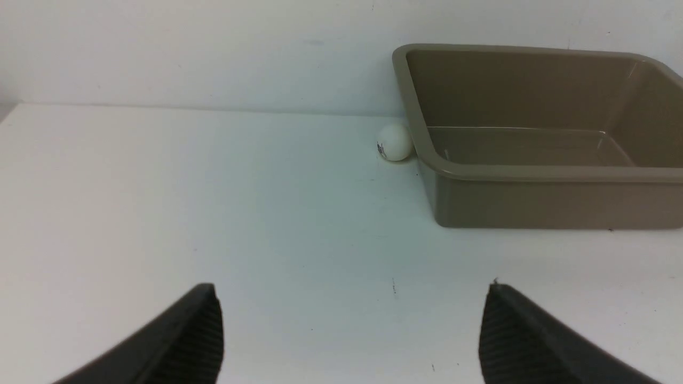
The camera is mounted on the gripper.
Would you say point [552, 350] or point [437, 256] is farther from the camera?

Point [437, 256]

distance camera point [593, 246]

0.448 m

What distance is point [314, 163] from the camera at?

0.515 m

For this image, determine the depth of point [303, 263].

0.409 m

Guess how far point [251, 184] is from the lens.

0.481 m

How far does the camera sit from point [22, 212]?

0.431 m

